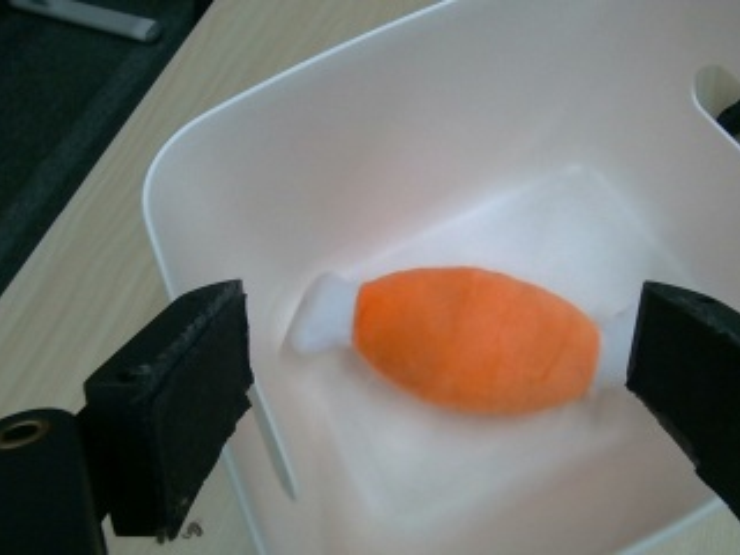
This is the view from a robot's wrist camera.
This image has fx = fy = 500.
- the surface at (126, 227) camera range: 355 mm.
- estimated 3D distance, the surface at (126, 227) to the surface at (713, 424): 362 mm.
- the surface at (206, 419) depth: 79 mm.
- range to the surface at (595, 246): 301 mm.
- distance camera to the surface at (396, 486): 263 mm.
- the surface at (197, 331) depth estimate: 78 mm.
- lens-to-surface at (713, 424) distance: 74 mm.
- the surface at (183, 151) depth value: 189 mm.
